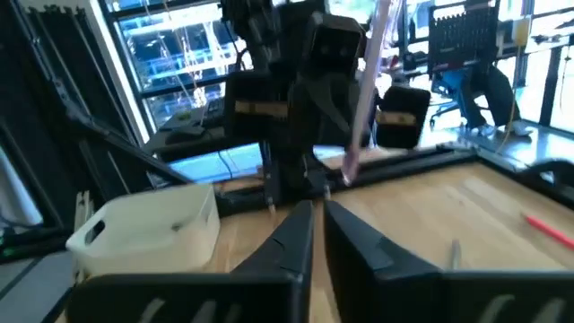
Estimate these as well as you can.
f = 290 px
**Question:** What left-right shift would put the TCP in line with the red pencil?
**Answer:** 32.0 centimetres right

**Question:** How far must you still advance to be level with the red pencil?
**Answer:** 24.1 centimetres

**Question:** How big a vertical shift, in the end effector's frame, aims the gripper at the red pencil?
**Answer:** 15.9 centimetres down

